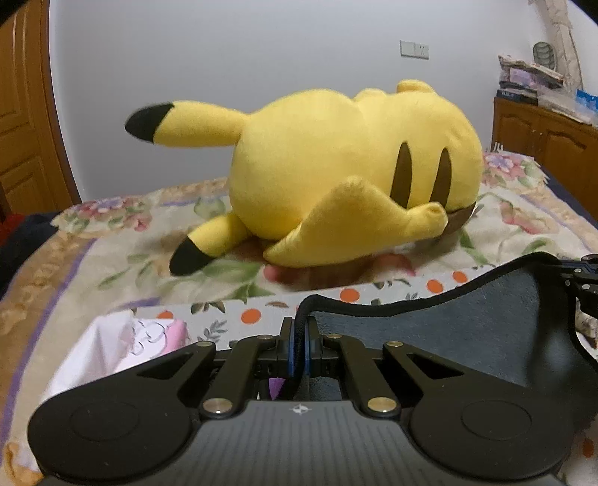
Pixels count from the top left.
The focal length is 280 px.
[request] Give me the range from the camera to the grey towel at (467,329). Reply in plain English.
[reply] About 18.8 centimetres from the camera.
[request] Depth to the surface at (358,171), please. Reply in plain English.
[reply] Looks like 31.7 centimetres.
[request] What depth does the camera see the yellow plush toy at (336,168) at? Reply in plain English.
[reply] It's 30.7 centimetres away.
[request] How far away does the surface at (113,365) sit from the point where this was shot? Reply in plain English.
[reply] It's 15.2 centimetres away.
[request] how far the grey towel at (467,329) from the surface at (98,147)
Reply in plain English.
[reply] Estimated: 171.8 centimetres.
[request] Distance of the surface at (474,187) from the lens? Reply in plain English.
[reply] About 34.7 centimetres.
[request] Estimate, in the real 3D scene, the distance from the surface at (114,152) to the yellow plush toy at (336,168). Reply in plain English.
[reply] Close to 146.0 centimetres.
